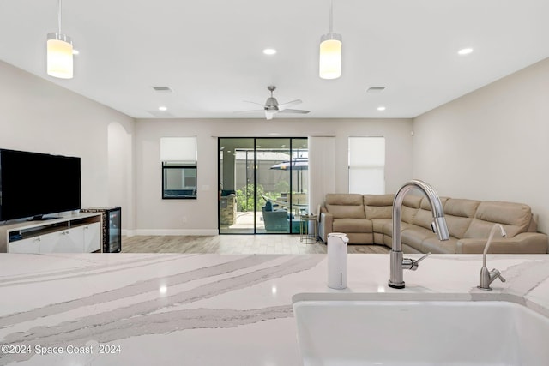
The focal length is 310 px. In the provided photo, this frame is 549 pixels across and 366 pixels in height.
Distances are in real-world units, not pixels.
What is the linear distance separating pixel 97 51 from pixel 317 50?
92.0 inches

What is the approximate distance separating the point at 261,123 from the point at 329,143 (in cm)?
159

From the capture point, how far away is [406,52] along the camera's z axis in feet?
10.8

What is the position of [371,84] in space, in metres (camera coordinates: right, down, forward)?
(1.39, -1.42, 4.40)

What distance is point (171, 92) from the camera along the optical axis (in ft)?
15.6

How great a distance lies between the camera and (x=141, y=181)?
22.4 feet

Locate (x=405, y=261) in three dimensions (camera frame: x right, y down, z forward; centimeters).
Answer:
(46, 27, 107)

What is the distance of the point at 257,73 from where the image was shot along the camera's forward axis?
3.90 meters

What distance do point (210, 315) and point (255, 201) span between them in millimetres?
6095

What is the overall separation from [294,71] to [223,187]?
145 inches

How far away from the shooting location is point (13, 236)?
127 inches

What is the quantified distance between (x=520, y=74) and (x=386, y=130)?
308 cm

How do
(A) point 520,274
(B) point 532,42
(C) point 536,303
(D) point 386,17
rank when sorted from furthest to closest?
(B) point 532,42, (D) point 386,17, (A) point 520,274, (C) point 536,303

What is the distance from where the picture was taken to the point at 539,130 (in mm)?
3566

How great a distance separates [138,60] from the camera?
350 cm

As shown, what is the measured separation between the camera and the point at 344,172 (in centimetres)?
688

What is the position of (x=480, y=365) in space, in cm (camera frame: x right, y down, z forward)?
(64, 56, 95)

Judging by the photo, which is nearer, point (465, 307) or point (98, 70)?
point (465, 307)

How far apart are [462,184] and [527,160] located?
1.32 meters

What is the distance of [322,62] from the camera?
1497 millimetres

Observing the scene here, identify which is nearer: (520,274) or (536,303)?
(536,303)

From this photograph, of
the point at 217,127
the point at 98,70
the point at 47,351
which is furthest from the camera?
the point at 217,127

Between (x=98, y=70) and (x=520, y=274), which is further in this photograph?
(x=98, y=70)
